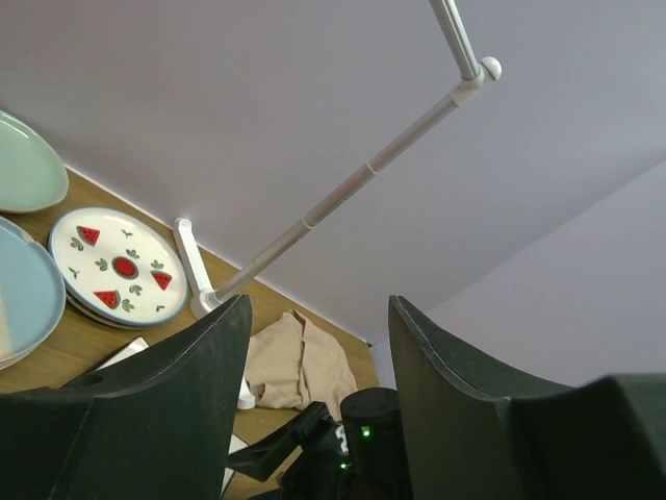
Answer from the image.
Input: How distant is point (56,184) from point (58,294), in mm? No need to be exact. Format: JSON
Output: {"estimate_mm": 202}
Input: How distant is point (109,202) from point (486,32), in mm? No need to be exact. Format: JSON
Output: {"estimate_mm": 679}
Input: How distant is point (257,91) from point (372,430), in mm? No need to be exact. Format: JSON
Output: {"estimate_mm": 532}
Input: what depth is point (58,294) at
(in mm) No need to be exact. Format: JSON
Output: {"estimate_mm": 479}
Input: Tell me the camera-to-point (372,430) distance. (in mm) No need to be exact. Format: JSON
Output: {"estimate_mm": 339}
